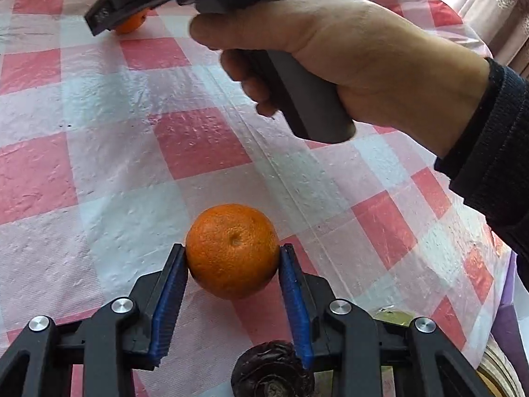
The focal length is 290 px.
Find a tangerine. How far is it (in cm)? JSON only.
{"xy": [231, 250], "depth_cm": 10.7}
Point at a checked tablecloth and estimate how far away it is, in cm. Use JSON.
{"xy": [25, 134], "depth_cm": 14.6}
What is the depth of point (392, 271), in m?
0.18
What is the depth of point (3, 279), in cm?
9.9
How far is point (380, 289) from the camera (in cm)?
16.8
